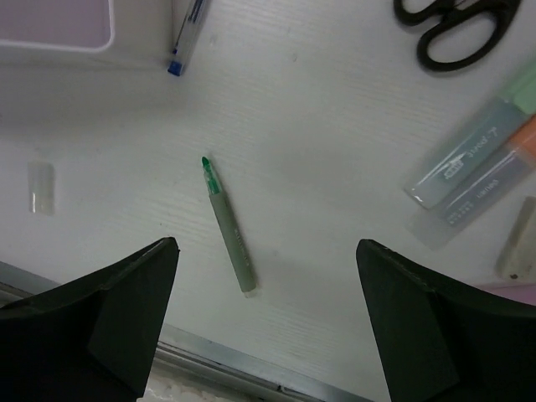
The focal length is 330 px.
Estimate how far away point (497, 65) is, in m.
0.190
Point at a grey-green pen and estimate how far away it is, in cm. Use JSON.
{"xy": [240, 260], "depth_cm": 23.5}
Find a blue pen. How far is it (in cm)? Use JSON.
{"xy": [190, 28], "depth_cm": 20.6}
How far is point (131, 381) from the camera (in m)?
0.102
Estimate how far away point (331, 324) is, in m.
0.245
